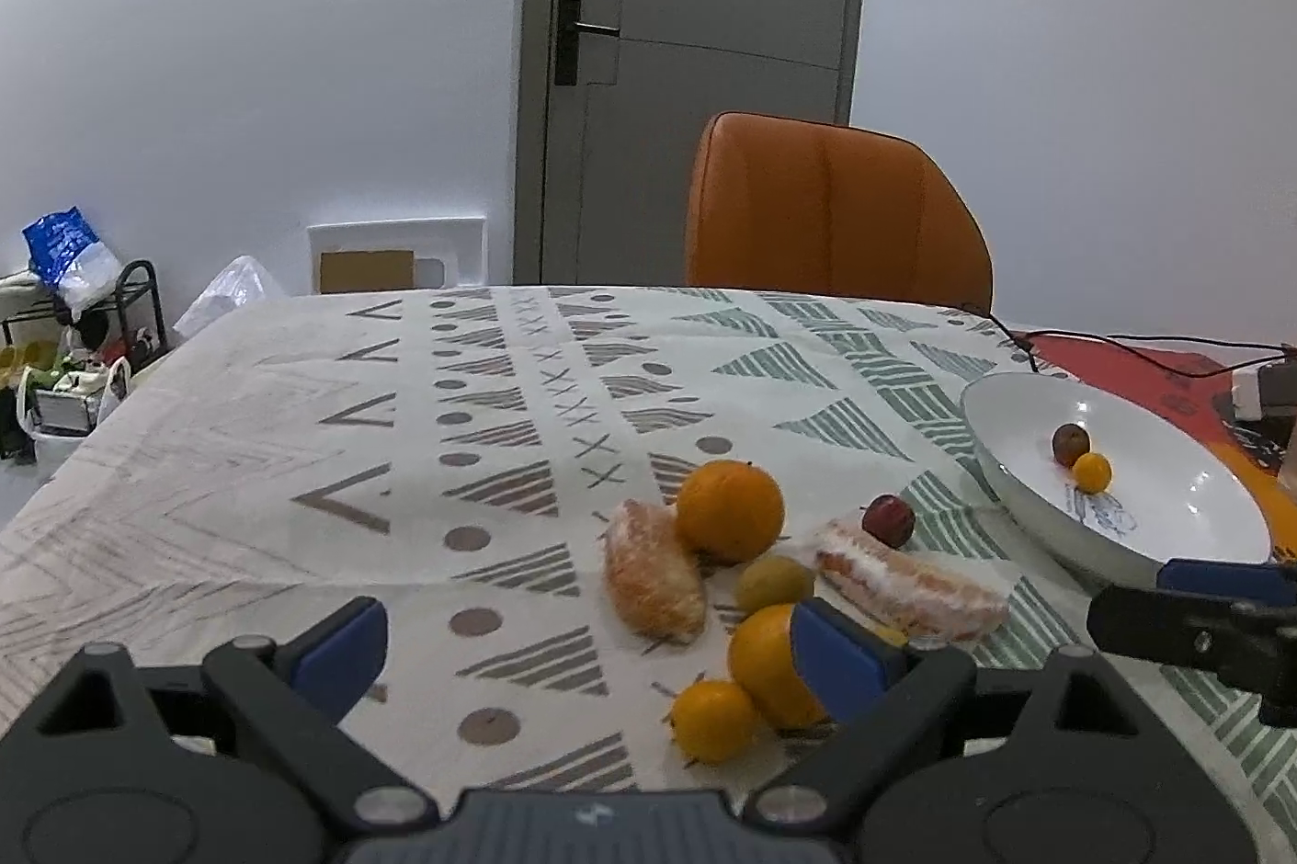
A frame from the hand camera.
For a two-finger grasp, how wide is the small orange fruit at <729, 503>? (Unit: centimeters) 4.3cm
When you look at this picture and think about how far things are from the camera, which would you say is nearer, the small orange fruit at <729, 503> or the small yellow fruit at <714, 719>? the small yellow fruit
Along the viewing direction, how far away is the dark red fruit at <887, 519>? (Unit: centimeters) 26.8cm
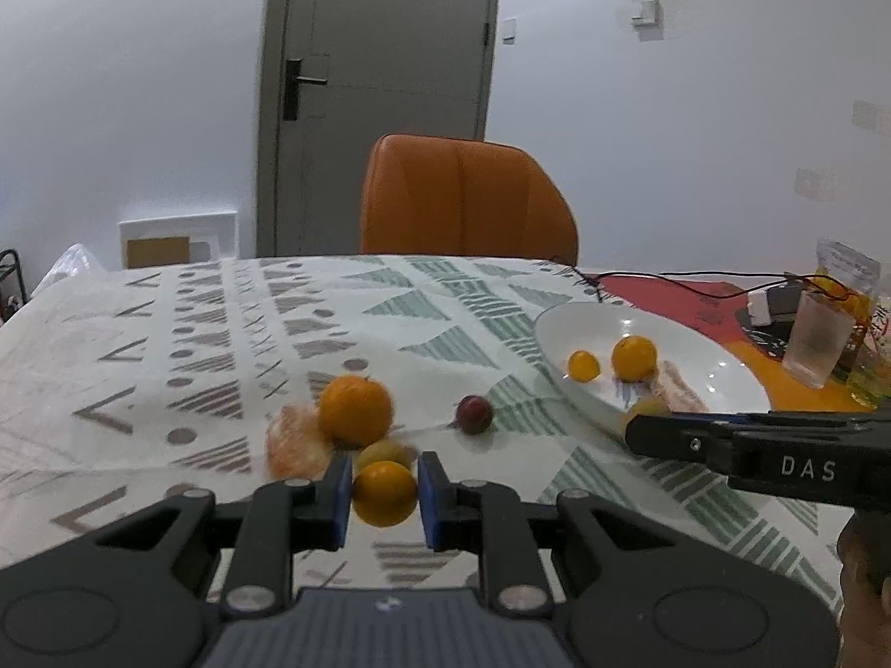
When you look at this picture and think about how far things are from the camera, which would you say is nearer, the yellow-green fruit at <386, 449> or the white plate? the yellow-green fruit
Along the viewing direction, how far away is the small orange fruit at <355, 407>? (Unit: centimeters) 24.8cm
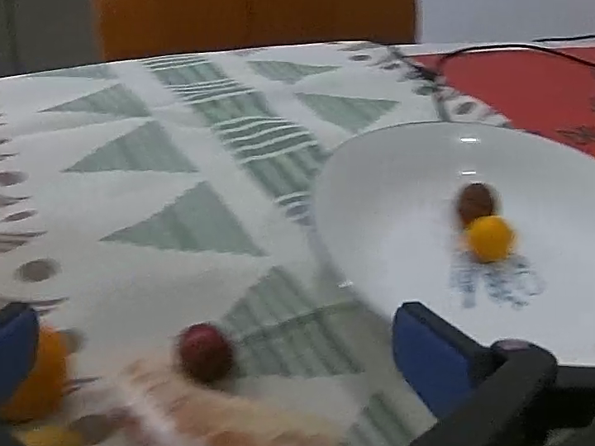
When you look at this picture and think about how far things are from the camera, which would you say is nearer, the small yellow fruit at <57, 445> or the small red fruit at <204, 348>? the small yellow fruit
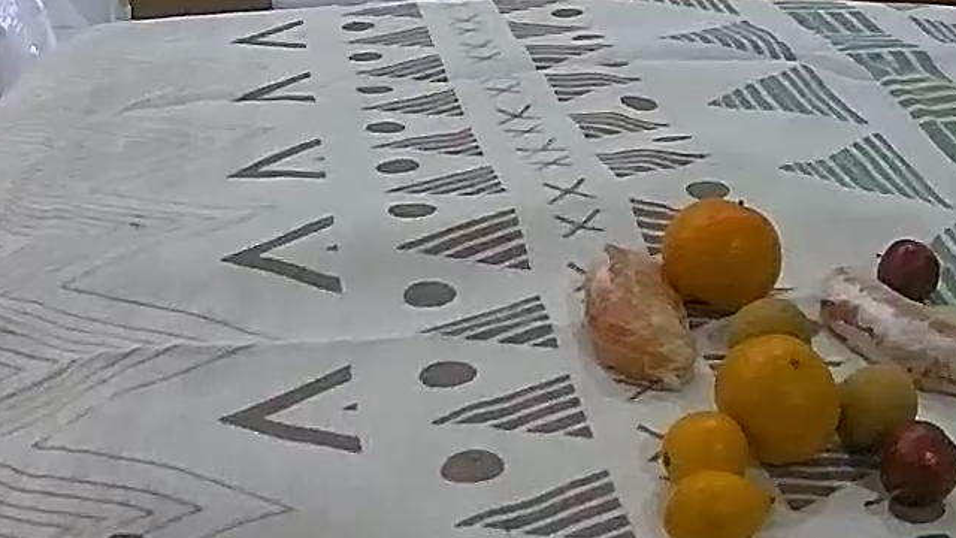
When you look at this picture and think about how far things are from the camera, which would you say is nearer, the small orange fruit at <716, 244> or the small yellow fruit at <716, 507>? the small yellow fruit
